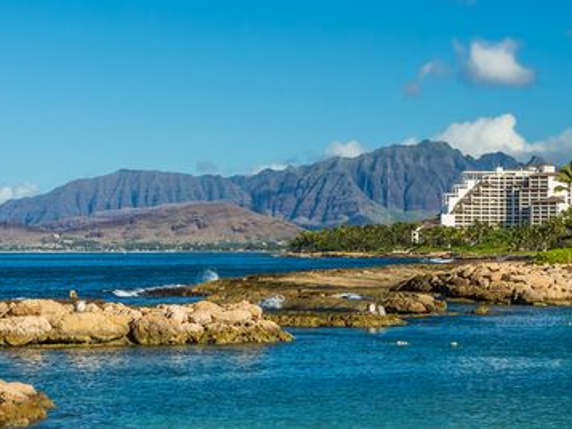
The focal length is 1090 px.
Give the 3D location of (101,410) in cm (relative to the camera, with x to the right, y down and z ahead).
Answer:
(-499, 532, 2943)

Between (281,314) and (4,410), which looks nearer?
(4,410)

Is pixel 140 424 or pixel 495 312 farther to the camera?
pixel 495 312

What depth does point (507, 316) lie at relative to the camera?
223 ft

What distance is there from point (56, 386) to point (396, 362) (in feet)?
45.4

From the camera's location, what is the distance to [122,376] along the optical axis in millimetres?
37676

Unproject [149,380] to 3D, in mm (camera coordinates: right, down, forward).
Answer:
(-4603, 5614, 36765)

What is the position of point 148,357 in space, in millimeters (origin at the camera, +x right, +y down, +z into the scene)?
(-5595, 5836, 44244)

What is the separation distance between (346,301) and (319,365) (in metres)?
36.8

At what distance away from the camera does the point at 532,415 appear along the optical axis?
28.0m

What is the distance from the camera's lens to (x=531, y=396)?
1258 inches

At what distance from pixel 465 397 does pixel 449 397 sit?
18.6 inches

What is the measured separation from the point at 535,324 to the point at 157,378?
101ft

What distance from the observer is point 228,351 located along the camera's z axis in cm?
4689

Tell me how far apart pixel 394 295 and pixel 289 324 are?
18181mm

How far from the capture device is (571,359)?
140 ft

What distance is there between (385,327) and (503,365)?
1874 cm

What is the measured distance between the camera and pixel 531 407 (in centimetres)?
2954

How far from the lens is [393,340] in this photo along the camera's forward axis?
5202 cm

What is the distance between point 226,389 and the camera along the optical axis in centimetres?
3411
